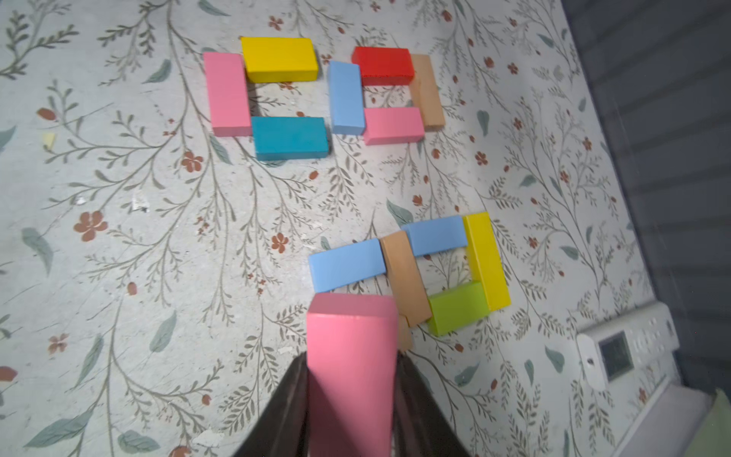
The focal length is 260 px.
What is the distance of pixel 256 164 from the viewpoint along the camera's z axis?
21.4 centimetres

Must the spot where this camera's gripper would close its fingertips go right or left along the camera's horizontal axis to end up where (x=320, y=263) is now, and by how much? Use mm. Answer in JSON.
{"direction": "left", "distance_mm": 27}

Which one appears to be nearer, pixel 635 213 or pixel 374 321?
pixel 374 321

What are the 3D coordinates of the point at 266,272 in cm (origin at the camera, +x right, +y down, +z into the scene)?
(-6.9, 3.5, 20.2)

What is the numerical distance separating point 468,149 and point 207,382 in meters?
0.31

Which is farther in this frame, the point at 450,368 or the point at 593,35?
the point at 593,35

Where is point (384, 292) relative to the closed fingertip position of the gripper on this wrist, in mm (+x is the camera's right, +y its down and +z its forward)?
(26, 6, 135)

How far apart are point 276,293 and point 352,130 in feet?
0.49

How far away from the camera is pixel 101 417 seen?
159mm

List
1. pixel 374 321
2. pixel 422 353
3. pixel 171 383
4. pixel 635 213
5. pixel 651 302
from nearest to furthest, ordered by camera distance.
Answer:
1. pixel 374 321
2. pixel 171 383
3. pixel 422 353
4. pixel 651 302
5. pixel 635 213

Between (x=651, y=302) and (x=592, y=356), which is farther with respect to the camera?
(x=651, y=302)

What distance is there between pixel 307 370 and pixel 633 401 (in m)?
0.43

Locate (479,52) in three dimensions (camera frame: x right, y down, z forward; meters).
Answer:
(0.157, -0.201, 0.321)

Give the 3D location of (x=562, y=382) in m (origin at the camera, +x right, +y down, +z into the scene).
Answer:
(0.224, 0.159, 0.274)

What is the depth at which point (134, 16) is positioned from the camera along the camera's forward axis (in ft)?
0.67

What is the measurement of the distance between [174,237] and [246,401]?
0.400ft

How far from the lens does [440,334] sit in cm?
22.3

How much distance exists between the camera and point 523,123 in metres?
0.32

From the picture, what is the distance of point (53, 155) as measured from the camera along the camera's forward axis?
173 millimetres

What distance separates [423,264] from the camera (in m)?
0.25

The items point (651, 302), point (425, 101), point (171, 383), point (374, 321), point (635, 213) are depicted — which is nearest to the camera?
point (374, 321)

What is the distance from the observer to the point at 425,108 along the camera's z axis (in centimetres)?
26.1

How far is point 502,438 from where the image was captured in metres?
0.24

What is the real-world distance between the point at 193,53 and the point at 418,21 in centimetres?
24.2

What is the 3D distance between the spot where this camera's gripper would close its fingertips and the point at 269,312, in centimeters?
12.3

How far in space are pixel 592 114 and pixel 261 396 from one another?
527 mm

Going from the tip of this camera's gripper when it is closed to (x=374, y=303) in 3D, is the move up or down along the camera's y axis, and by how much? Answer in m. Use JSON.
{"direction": "up", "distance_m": 0.026}
